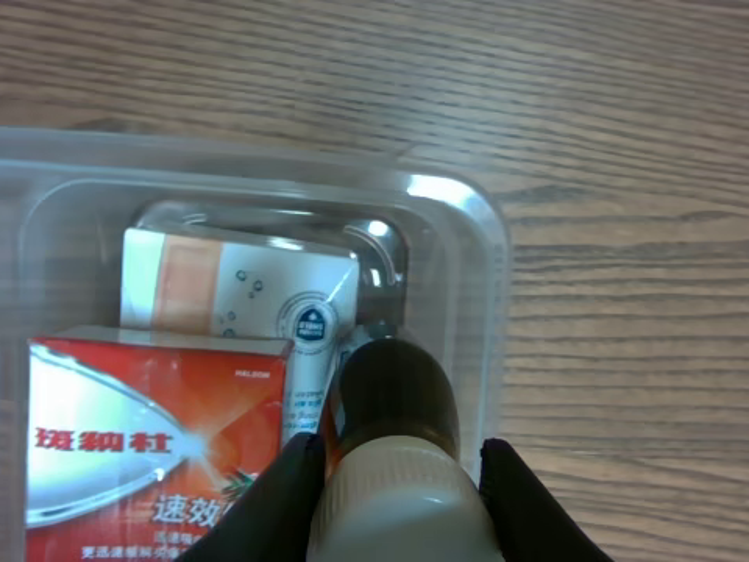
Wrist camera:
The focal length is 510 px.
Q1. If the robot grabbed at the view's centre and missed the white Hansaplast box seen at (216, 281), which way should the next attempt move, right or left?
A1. Left.

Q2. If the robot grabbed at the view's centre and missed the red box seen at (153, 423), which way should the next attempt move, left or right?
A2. Left.

